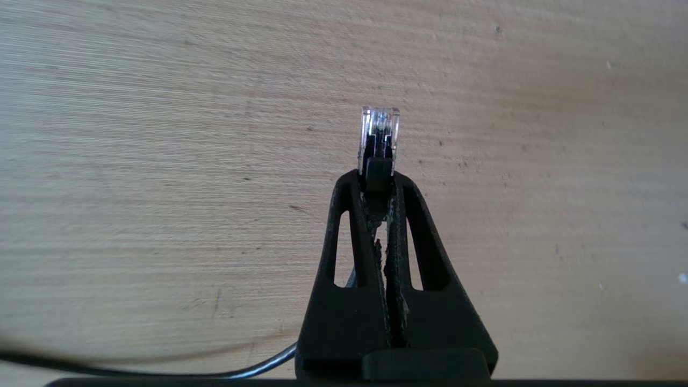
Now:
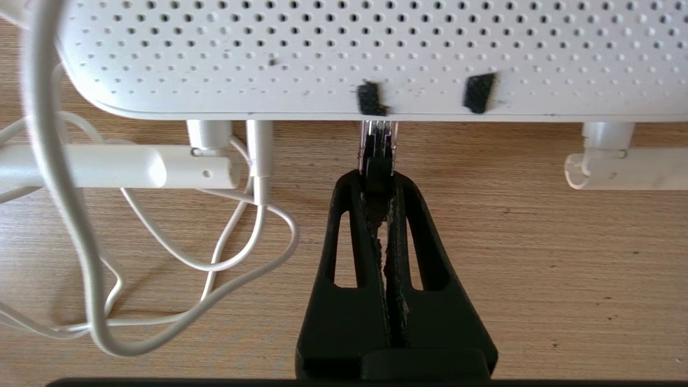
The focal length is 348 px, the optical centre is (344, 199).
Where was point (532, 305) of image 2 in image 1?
[497, 26]
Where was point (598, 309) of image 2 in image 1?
[560, 45]
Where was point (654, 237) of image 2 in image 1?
out of view
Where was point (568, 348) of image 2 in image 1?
[523, 92]
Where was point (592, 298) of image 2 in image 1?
[557, 28]
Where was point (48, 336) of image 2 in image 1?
out of view
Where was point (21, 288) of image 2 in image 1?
out of view
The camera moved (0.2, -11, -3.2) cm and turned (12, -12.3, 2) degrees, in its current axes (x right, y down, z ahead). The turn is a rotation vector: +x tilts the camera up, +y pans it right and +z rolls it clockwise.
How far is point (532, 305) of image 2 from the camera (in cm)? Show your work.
Same point in image 1: (497, 26)
Lens distortion: small
Corrected for the turn = (497, 26) rotated by (-12, 12.3, -2) degrees = (573, 88)
Parallax in y = 88 - 305 = -217 px
Pixels from centre = 88 - 199 = -111 px
Depth = (focal length * move down - pixels from centre * move ahead) / parallax = (348 * (-11) - (-111) * (-3.2)) / (-217) = (-3828 - 355.2) / (-217) = -4183.2 / (-217) = 19.3 cm
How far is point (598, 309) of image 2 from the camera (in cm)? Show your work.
Same point in image 1: (560, 45)
Lens distortion: small
Corrected for the turn = (560, 45) rotated by (-12, 12.3, -2) degrees = (653, 99)
Parallax in y = 99 - 309 = -210 px
Pixels from centre = 99 - 199 = -100 px
Depth = (focal length * move down - pixels from centre * move ahead) / parallax = (348 * (-11) - (-100) * (-3.2)) / (-210) = (-3828 - 320) / (-210) = -4148 / (-210) = 19.8 cm
